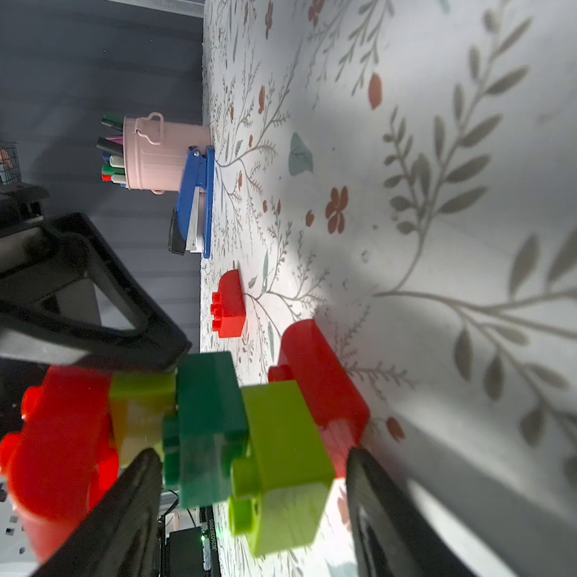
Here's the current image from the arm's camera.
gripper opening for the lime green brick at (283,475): 2.7 cm
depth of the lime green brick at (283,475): 8.2 cm
